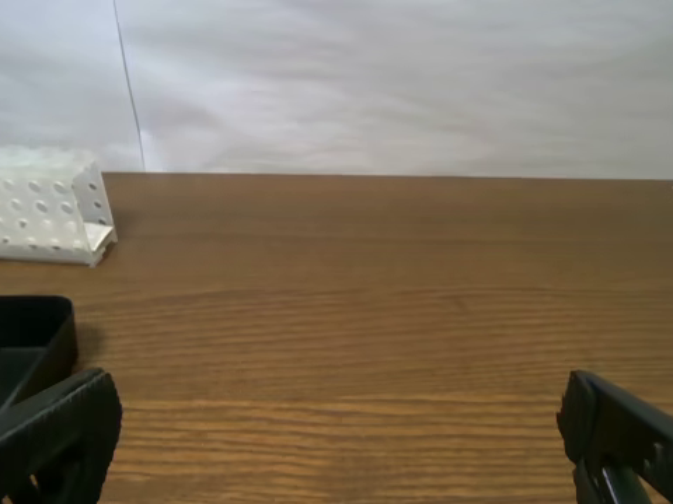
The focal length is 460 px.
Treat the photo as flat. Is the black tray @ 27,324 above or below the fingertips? above
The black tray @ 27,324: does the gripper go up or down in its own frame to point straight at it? down
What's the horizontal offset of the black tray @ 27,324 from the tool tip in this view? left: 230mm
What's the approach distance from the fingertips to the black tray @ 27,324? 191mm
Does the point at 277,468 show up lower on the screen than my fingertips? yes
